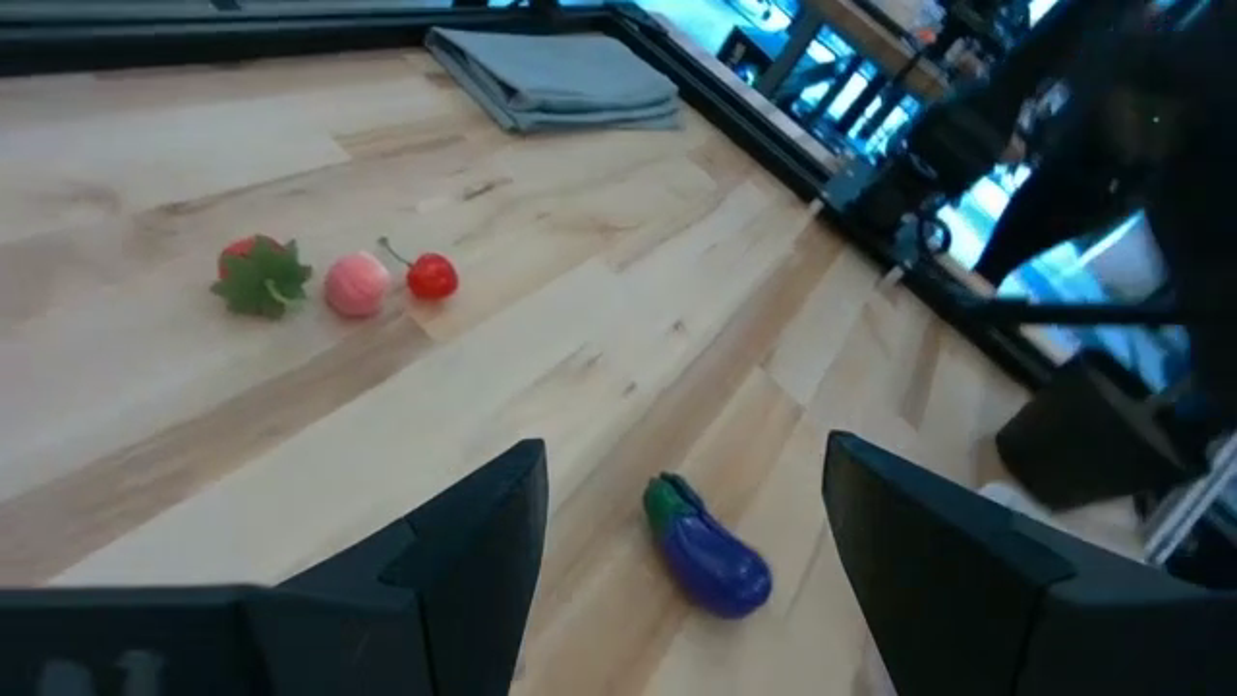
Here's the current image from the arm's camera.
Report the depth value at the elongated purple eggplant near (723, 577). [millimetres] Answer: Roughly 277 millimetres.
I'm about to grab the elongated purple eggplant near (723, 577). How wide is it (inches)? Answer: Roughly 1.2 inches.
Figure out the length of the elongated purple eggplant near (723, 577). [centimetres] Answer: Roughly 7.1 centimetres.
